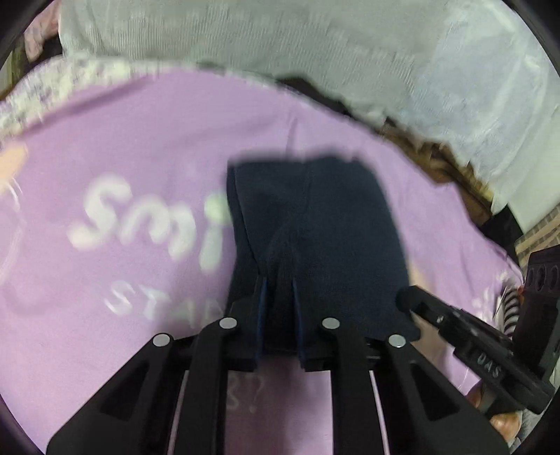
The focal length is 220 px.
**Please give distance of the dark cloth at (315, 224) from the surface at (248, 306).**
0.086m

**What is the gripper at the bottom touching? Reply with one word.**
Cloth

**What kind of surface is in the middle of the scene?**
It is a lilac surface with blurry white letters printed on it.

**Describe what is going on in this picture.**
A dark navy piece of fabric lies bunched up on a lilac surface with blurry pale lettering, and black gripper fingers reach in at the bottom of the view. Another black mechanical part with bolts is visible on the right. A pale, curved, translucent-looking shape is at the top.

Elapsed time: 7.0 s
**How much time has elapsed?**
The elapsed time is 7.0 s.

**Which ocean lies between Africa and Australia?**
The Indian Ocean

